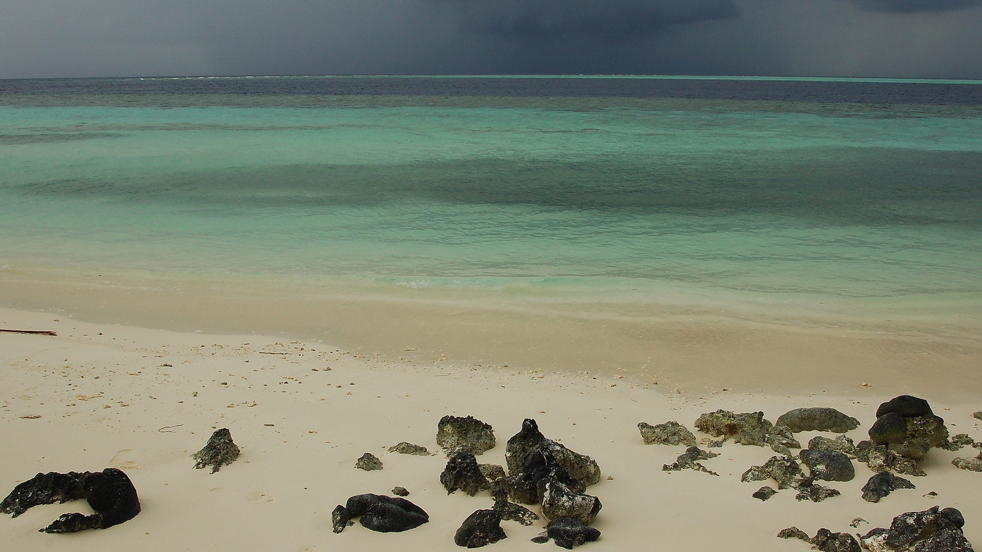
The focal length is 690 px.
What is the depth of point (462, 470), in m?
3.705
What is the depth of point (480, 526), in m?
3.227
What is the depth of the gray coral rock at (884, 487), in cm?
376.0
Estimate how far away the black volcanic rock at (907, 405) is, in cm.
432.8
